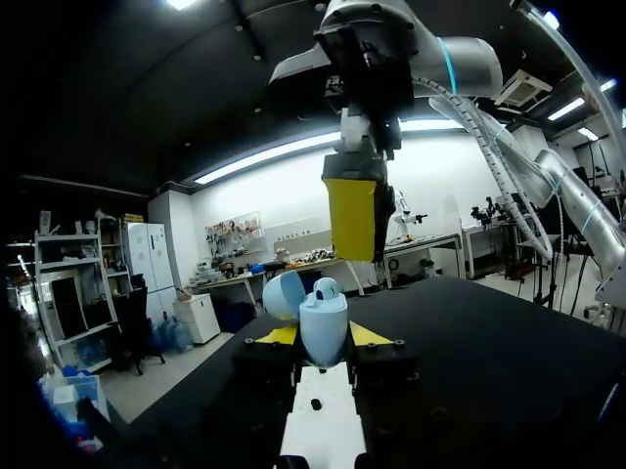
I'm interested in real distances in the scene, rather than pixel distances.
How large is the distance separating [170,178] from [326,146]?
9.922 ft

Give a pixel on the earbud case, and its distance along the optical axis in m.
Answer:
(323, 320), 0.098 m

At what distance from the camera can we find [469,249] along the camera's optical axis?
95.19 inches

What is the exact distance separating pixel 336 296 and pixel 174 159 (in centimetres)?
445.3

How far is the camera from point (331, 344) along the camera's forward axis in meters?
0.10

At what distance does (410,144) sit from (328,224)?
1.94m

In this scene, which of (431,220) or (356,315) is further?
(431,220)

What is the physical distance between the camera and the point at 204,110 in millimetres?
2237

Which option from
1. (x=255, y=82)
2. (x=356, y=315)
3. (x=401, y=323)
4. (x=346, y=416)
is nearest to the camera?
(x=346, y=416)

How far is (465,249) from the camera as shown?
265.4cm

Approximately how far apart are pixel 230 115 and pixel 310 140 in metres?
1.43

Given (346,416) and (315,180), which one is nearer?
(346,416)

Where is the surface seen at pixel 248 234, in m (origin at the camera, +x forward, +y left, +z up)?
(3.250, 1.300, 0.199)

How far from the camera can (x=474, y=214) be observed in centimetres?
242.9

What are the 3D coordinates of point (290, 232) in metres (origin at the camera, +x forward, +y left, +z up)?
(3.193, 0.570, 0.218)

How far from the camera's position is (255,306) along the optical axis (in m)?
2.69

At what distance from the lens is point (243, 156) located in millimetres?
2781

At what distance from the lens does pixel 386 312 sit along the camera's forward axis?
477 millimetres
